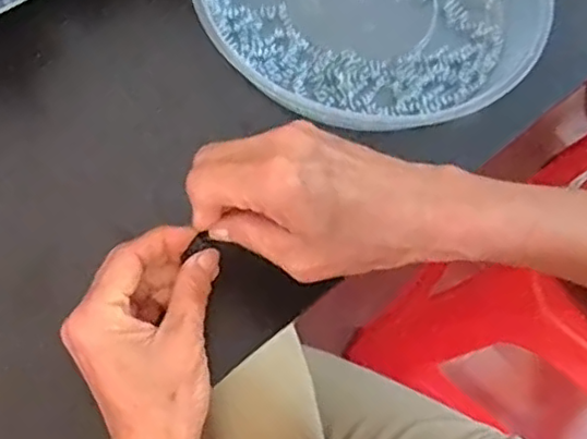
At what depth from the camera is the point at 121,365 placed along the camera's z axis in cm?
30.3

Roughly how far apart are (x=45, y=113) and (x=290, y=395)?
11.12 inches

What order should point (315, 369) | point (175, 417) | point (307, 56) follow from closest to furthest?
point (175, 417) < point (307, 56) < point (315, 369)

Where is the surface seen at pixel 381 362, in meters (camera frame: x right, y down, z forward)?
(0.125, 0.209, 1.015)

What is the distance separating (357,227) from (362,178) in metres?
0.023

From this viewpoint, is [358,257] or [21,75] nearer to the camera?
[358,257]

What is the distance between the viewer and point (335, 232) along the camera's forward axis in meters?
0.302

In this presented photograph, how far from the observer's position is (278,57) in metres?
0.439

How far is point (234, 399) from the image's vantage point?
50.1 centimetres

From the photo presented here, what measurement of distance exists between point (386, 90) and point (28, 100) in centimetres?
24.8

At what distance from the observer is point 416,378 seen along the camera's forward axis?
39.51 inches

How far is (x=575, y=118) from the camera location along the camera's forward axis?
1348 mm

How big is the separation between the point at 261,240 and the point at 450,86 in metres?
0.199

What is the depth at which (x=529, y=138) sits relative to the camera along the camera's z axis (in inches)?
52.48

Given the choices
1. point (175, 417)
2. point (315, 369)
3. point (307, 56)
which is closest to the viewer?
point (175, 417)

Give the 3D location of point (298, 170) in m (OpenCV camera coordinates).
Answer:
(0.001, -0.022, 0.293)

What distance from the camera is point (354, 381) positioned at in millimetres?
582

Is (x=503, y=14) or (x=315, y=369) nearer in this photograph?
(x=503, y=14)

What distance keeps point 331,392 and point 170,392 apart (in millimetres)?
286

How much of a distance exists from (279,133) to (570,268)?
0.508ft

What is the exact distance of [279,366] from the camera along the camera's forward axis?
535 mm

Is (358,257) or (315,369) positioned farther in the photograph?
(315,369)

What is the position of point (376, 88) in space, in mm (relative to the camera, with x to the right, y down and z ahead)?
(53, -86, 443)
